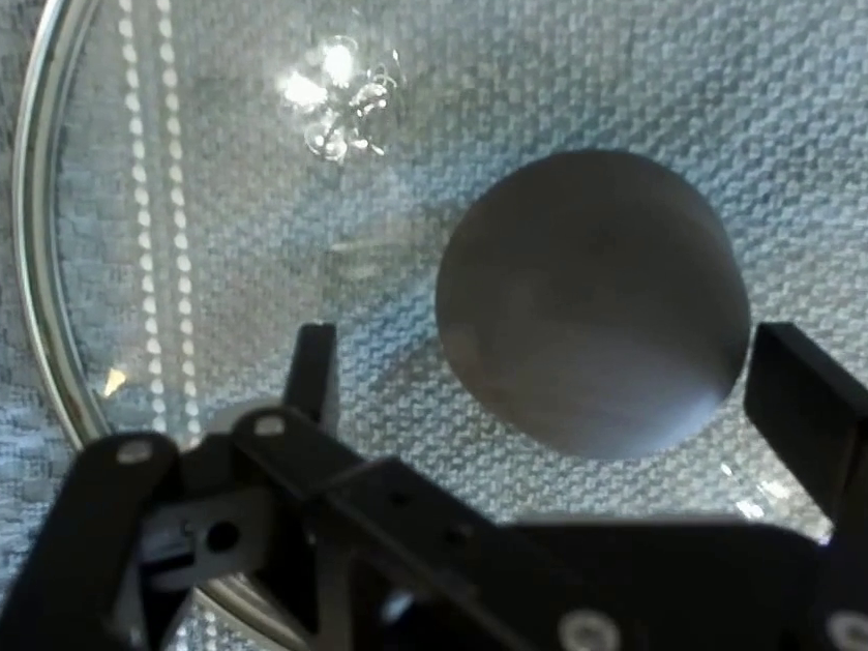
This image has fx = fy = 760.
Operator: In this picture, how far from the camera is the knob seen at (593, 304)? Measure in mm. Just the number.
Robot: 141
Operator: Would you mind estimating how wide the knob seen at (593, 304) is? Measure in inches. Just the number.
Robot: 2.4
